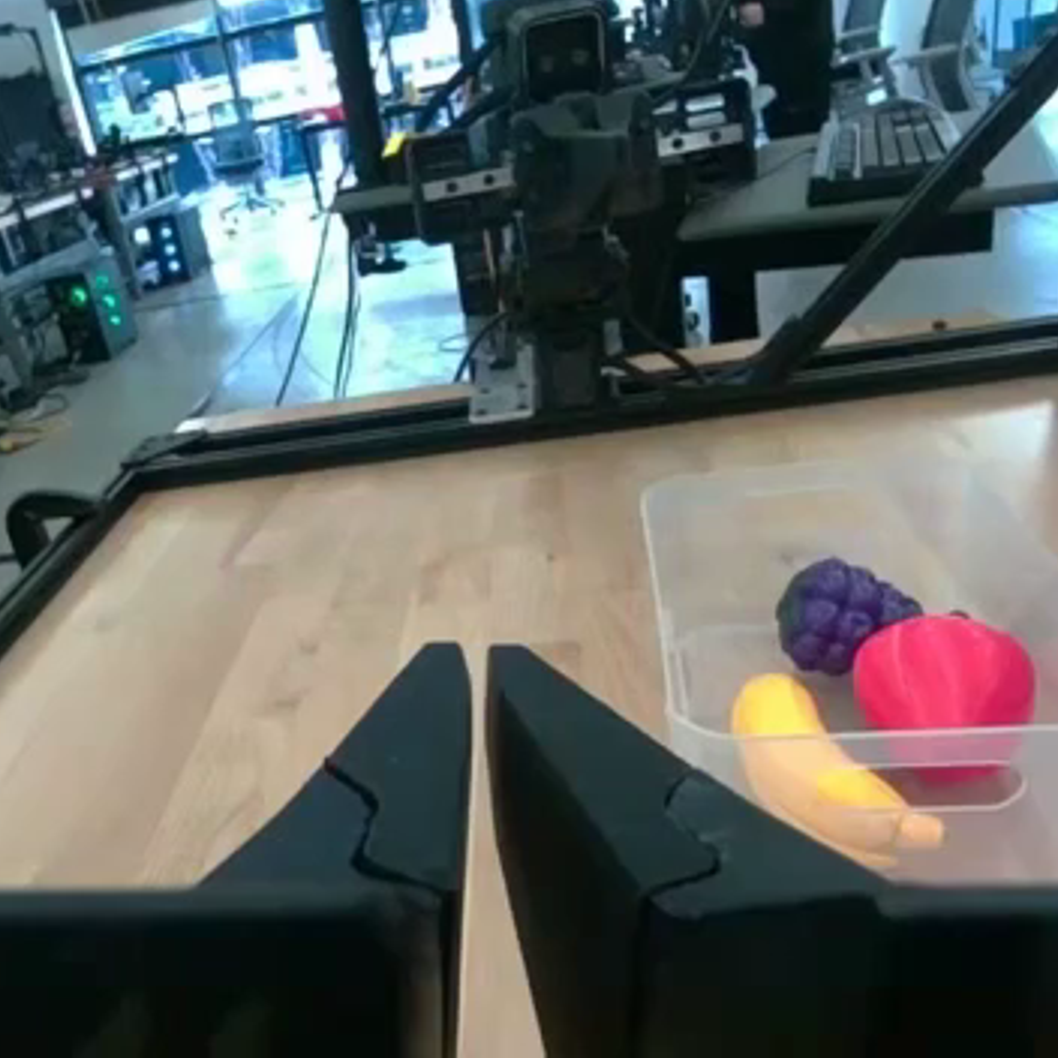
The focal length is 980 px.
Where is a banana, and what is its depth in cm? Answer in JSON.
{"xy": [828, 798], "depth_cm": 30.2}
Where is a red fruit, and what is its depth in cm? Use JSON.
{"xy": [942, 668], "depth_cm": 34.0}
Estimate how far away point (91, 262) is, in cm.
485.3
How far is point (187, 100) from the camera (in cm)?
486.7
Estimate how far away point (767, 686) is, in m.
0.376
